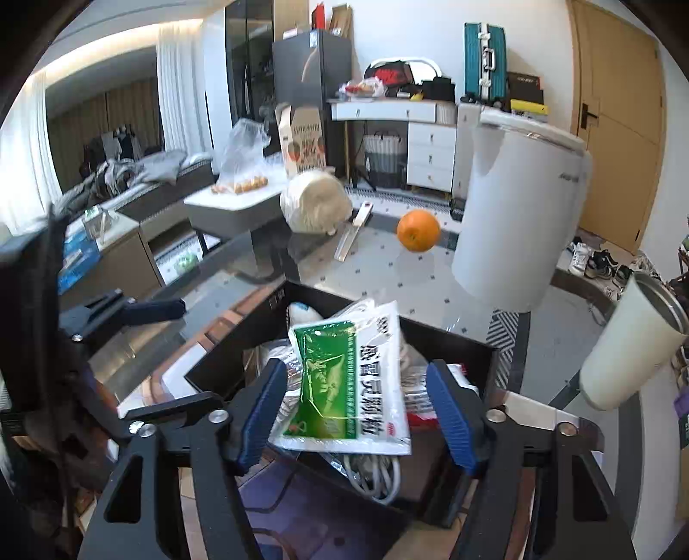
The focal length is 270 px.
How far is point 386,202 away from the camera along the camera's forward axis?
1818 millimetres

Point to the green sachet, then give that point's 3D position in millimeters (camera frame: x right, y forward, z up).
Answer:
(345, 388), at (-6, 135, -48)

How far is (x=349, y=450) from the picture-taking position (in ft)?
0.373

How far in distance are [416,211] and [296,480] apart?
1.190 feet

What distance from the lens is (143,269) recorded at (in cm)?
54.3

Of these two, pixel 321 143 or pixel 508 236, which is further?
pixel 321 143

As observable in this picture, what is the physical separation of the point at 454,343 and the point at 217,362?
0.541 feet

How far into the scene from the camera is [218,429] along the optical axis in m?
0.065

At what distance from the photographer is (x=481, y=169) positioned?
0.779 feet

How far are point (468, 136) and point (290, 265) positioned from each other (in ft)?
5.337

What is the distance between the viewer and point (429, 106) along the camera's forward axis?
136.4cm

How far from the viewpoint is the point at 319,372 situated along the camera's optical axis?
0.143 m

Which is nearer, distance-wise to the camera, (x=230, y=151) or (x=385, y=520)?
(x=385, y=520)

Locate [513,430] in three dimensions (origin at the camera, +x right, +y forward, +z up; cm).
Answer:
(4.8, 6.4, -4.0)

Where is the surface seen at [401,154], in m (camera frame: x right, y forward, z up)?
(0.331, 1.767, 1.087)

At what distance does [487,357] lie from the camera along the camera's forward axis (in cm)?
16.0

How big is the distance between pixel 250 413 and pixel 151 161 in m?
2.367

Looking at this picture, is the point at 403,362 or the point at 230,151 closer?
the point at 403,362
